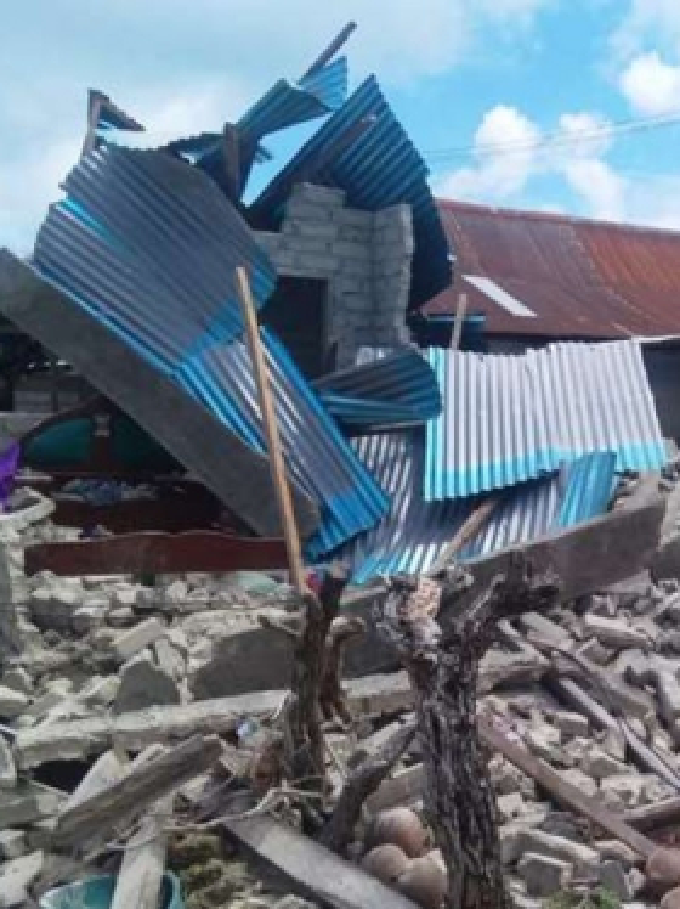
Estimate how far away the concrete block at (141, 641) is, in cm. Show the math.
Endpoints: (112, 655), (164, 620)
Real span ≈ 38.6 cm
Apparent span = √((164 - 112)² + (655 - 620)²) = 63 px
Focal length ≈ 1150 px
Depth = focal length · real span / apparent span = 1150 · 38.6 / 63 = 704.6 cm
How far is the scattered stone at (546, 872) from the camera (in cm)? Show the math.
Endpoints: (515, 872), (571, 872)
Real span ≈ 25.6 cm
Apparent span = 571 - 515 = 56 px
Depth = focal length · real span / apparent span = 1150 · 25.6 / 56 = 525.7 cm
